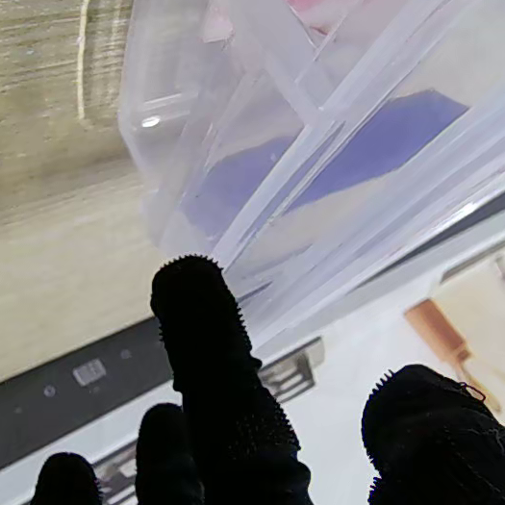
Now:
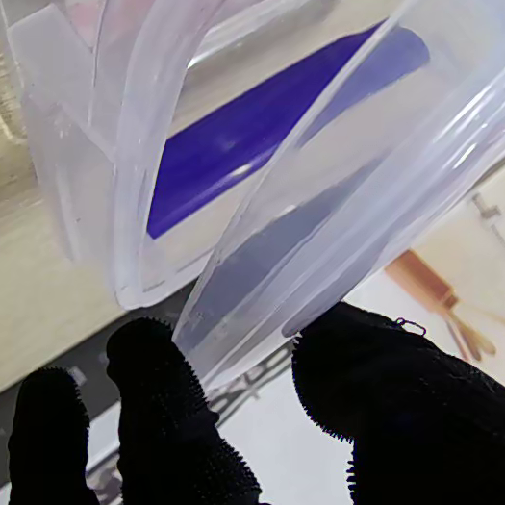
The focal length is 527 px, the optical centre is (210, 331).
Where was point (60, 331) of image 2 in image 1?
[93, 321]
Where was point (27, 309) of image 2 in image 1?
[74, 293]
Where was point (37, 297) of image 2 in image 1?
[87, 283]
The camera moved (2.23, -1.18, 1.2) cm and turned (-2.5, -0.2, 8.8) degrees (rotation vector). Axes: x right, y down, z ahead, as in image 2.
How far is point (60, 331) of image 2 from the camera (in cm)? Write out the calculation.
Same point in image 1: (93, 321)
Lens distortion: small
Corrected for the turn = (93, 321) rotated by (2.5, 0.2, -8.8) degrees = (93, 316)
Parallax in x = 93 - 60 = 33 px
Pixels from centre = 93 - 210 = -117 px
Depth = (focal length · move right - pixels from centre · move ahead) / parallax = (527 · 2.23 - (-117) · 1.2) / 33 = (1175.21 - (-140.4)) / 33 = 1315.61 / 33 = 39.9 cm
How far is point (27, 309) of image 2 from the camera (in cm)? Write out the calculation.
Same point in image 1: (74, 293)
Lens distortion: small
Corrected for the turn = (74, 293) rotated by (2.5, 0.2, -8.8) degrees = (70, 291)
Parallax in x = 70 - 27 = 43 px
Pixels from centre = 70 - 210 = -140 px
Depth = (focal length · move right - pixels from centre · move ahead) / parallax = (527 · 2.23 - (-140) · 1.2) / 43 = (1175.21 - (-168)) / 43 = 1343.21 / 43 = 31.2 cm
